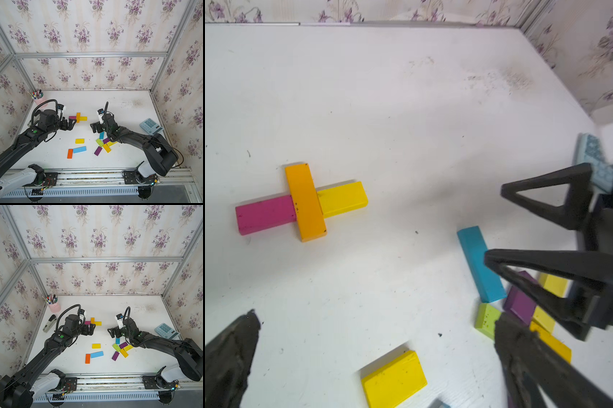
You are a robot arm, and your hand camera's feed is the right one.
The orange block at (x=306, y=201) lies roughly 21.7cm from the fingertips.
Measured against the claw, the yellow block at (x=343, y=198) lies left.
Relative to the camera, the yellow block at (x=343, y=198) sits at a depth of 30.8cm.
